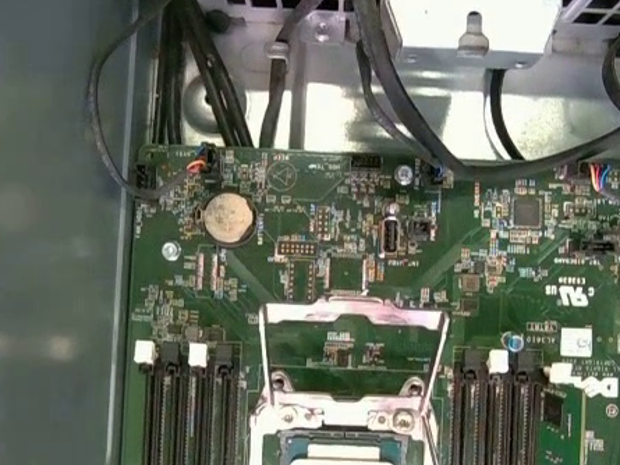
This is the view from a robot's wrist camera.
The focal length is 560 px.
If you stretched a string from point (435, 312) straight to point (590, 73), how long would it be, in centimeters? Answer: 13.2 cm.
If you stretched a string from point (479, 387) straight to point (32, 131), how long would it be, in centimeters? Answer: 18.0 cm.
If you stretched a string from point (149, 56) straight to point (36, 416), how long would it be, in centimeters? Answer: 15.6 cm.
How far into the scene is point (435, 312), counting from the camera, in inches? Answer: 8.5 in.
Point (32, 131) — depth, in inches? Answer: 6.3 in.
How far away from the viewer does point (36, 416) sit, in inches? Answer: 6.5 in.
